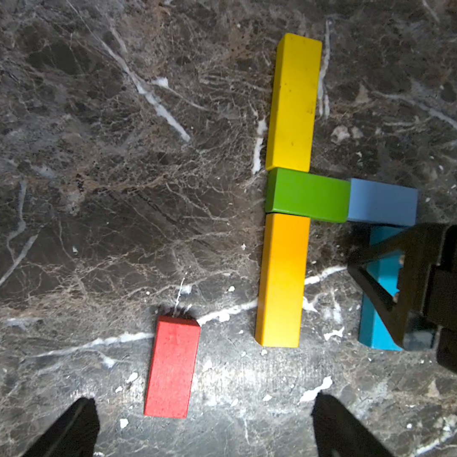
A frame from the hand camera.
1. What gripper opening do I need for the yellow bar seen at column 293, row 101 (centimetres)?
3.3
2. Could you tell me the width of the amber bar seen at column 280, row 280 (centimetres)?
3.2
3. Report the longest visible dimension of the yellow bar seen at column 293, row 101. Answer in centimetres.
9.0
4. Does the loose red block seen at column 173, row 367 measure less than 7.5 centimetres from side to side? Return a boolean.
true
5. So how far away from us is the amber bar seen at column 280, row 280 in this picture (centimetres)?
20.7
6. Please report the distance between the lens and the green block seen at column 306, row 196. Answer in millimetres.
208
